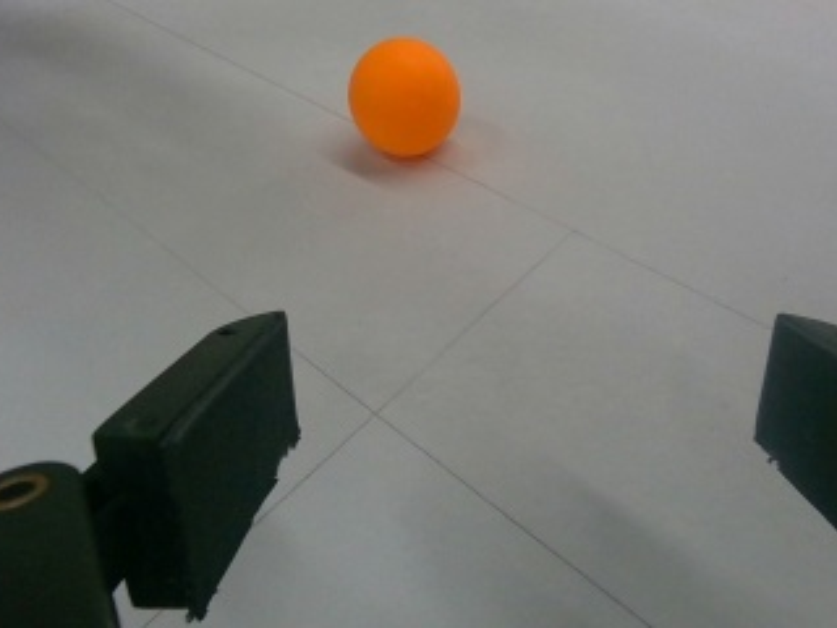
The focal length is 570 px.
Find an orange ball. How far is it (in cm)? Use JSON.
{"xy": [406, 92], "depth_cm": 18.9}
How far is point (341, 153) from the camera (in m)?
0.218
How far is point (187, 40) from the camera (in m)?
0.281
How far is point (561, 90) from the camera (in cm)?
25.6
